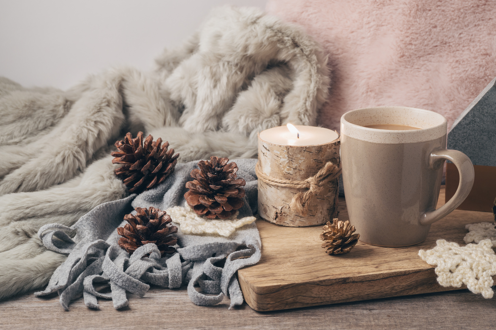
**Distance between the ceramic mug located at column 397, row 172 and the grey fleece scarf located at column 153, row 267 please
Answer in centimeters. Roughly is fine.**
22 cm.

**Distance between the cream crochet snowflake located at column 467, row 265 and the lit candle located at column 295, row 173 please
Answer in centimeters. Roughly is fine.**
17 cm.

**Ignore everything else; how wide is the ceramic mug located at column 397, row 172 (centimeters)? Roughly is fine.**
12 cm.

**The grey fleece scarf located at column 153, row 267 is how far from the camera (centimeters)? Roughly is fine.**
43 cm.

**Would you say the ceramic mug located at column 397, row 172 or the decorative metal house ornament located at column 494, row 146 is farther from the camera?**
The decorative metal house ornament.

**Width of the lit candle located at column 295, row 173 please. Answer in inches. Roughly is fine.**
3 in.

